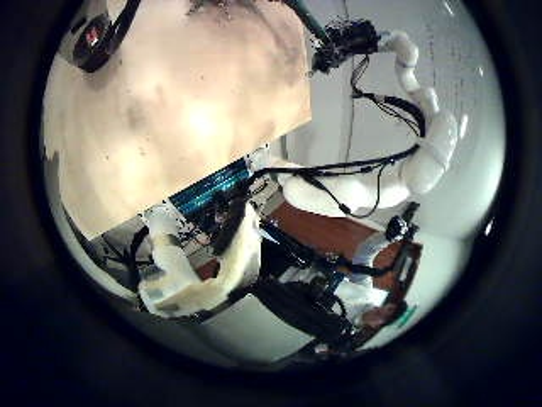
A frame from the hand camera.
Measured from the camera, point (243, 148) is 449 millimetres away.
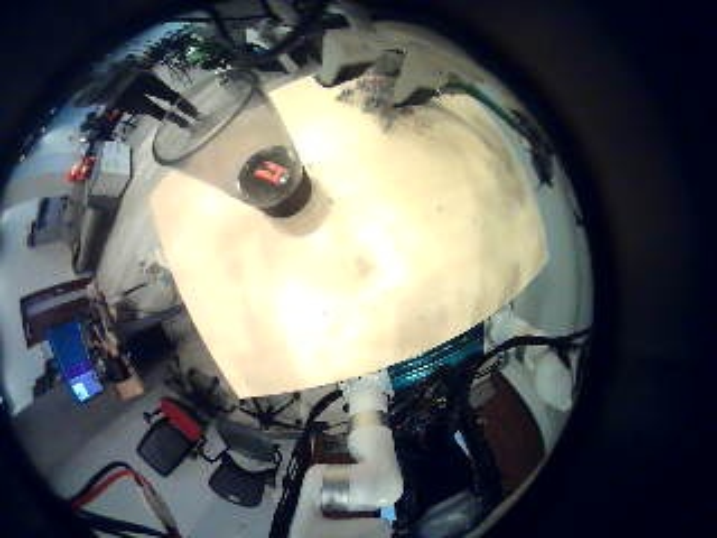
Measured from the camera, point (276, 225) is 334 millimetres away.
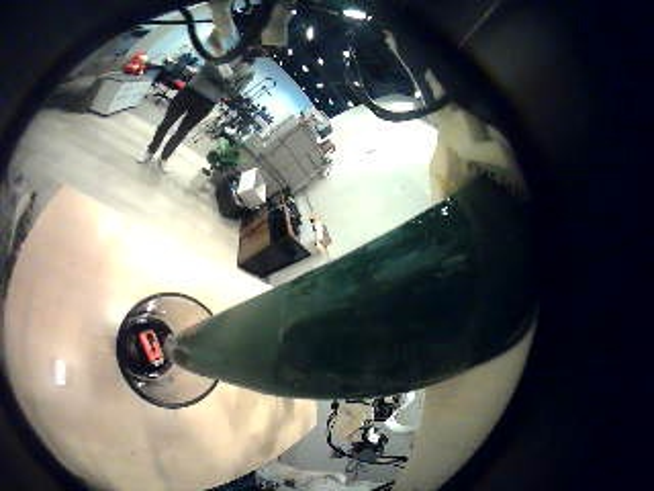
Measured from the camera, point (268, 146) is 1500 millimetres away.
